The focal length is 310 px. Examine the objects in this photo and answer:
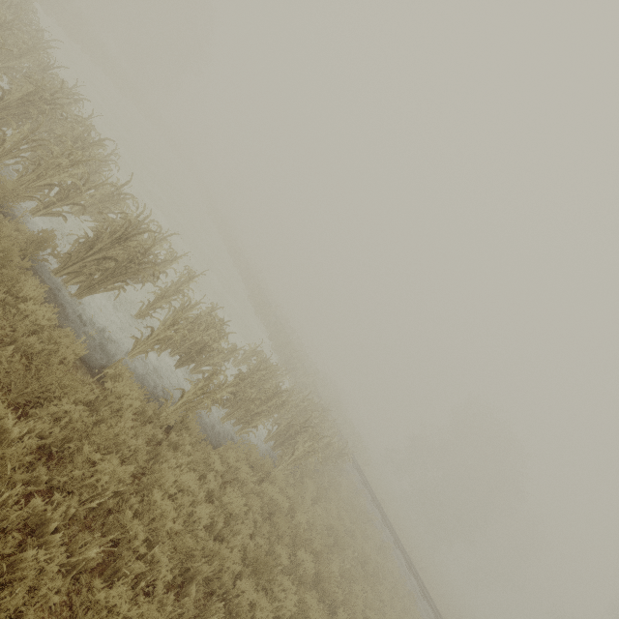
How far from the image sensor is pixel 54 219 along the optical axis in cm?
765

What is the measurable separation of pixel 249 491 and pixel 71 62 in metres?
30.8

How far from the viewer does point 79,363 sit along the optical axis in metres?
5.32

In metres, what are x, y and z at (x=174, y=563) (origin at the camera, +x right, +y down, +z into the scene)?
(-1.81, 3.40, 4.14)

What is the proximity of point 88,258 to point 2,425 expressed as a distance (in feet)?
12.3

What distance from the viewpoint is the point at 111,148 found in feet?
60.1

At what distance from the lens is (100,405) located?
4.79 m

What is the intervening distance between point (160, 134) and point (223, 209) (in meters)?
18.8

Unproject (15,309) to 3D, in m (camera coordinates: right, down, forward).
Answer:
(-4.41, 0.01, 4.65)

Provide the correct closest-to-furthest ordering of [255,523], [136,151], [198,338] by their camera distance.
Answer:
[255,523] → [198,338] → [136,151]

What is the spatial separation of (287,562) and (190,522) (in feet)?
9.72

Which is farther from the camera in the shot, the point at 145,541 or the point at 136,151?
the point at 136,151

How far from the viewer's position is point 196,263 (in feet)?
68.1

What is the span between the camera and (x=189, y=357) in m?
8.36

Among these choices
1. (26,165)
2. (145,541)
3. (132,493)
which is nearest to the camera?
(145,541)

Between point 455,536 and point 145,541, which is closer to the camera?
point 145,541

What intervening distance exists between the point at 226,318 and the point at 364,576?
44.5 feet

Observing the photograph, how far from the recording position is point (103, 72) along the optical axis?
29.8m

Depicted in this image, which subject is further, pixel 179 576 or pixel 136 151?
pixel 136 151

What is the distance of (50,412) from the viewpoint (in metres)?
3.92
